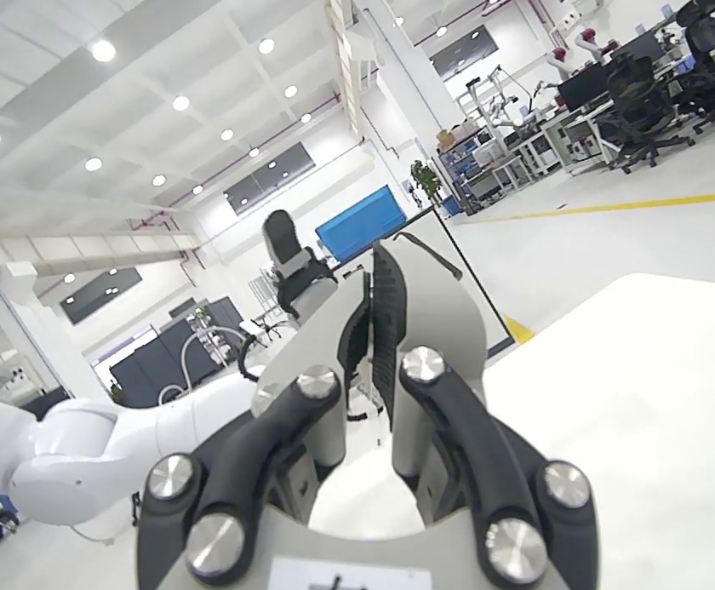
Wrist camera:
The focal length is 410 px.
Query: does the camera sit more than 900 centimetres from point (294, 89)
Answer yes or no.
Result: no
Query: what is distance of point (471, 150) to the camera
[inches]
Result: It's 241.4 inches away.
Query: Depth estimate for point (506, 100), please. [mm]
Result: Point (506, 100) sits about 5985 millimetres away.
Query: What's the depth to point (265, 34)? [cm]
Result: About 446.5 centimetres.
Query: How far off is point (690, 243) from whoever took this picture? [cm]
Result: 204.2 centimetres or so.
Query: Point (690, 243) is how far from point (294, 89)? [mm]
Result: Close to 5397 millimetres.
